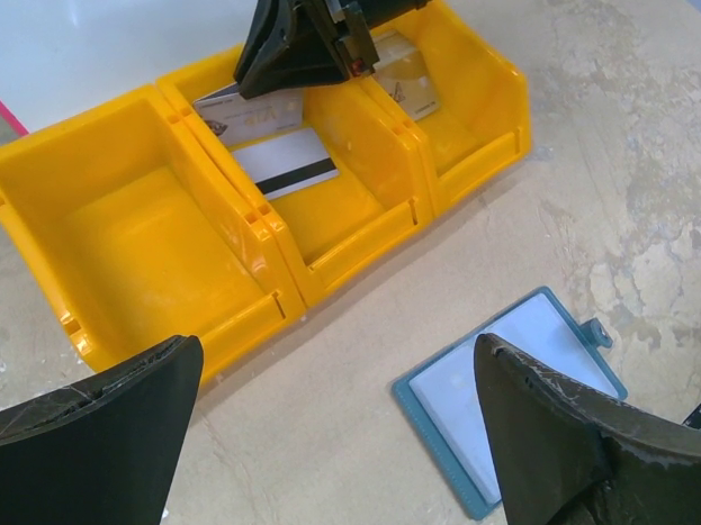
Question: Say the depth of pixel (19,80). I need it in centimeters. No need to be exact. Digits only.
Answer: 32

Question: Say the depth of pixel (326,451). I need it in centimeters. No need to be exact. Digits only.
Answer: 32

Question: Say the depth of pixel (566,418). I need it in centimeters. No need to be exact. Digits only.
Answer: 8

